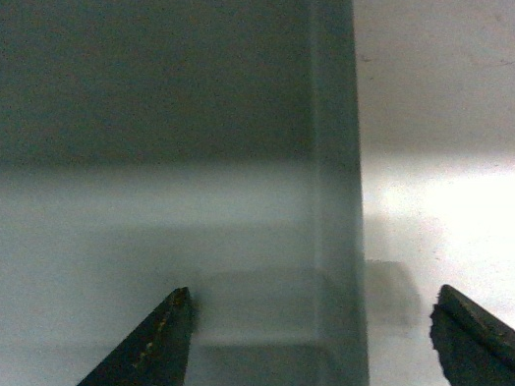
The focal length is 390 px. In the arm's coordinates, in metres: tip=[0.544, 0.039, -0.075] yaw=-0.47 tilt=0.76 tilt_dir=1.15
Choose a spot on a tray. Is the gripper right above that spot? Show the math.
Tray: pixel (127, 116)
Where the gripper would land: (304, 299)
Offset right in the picture ≈ -0.050 m
Offset up in the picture ≈ 0.051 m
Picture right, in the arm's axes = (cos(yaw), sin(yaw)) = (cos(-0.47), sin(-0.47)) = (0.892, -0.453)
Picture up, in the arm's axes = (-sin(yaw), cos(yaw)) = (0.453, 0.892)
Move = offset right * picture right + offset up * picture up = -0.050 * (0.892, -0.453) + 0.051 * (0.453, 0.892) = (-0.021, 0.068) m
Goal = tip + move = (0.544, 0.039) + (-0.021, 0.068) = (0.523, 0.107) m
Distance to move = sqrt((-0.021)^2 + 0.068^2) = 0.071 m
Lined up (within 0.02 m)? 0.071 >= 0.02, so no
